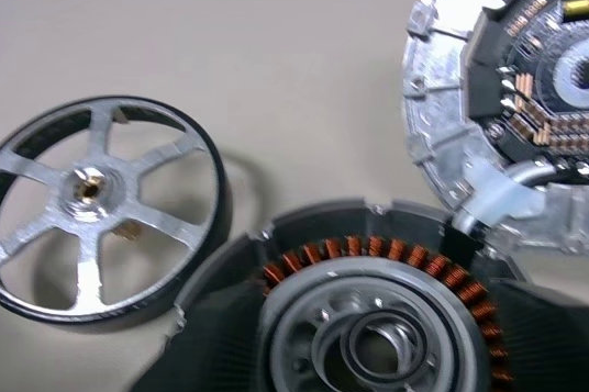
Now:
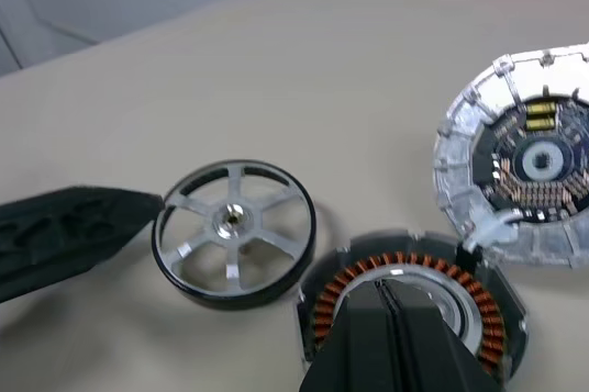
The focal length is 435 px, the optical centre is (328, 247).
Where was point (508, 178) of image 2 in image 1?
[528, 107]
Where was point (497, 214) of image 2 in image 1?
[509, 170]
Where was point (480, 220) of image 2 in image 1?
[482, 180]
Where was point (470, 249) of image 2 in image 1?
[466, 229]
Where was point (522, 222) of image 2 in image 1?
[553, 183]
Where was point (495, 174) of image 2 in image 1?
[505, 101]
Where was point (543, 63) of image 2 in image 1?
out of view
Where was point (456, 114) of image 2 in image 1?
out of view
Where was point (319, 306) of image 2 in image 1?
hidden
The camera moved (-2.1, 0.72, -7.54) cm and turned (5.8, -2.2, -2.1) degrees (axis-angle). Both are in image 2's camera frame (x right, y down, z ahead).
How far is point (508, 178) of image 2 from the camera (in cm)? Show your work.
In image 1: (528, 107)
Lens distortion: small
Without the rotation = (528, 107) rotated by (-5.8, 2.2, 2.1) degrees = (547, 160)
Parallax in x = 547 - 508 = 39 px
Pixels from centre = 547 - 328 = 219 px
Depth = (focal length * move right - pixels from centre * move ahead) / parallax = (435 * (-2.1) - 219 * (-7.54)) / 39 = (-913.5 - (-1651.26)) / 39 = 737.76 / 39 = 18.9 cm
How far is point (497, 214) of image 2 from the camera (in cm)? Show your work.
In image 1: (509, 170)
Lens distortion: small
Without the rotation = (509, 170) rotated by (-5.8, 2.2, 2.1) degrees = (529, 221)
Parallax in x = 529 - 497 = 32 px
Pixels from centre = 529 - 328 = 201 px
Depth = (focal length * move right - pixels from centre * move ahead) / parallax = (435 * (-2.1) - 201 * (-7.54)) / 32 = (-913.5 - (-1515.54)) / 32 = 602.04 / 32 = 18.8 cm
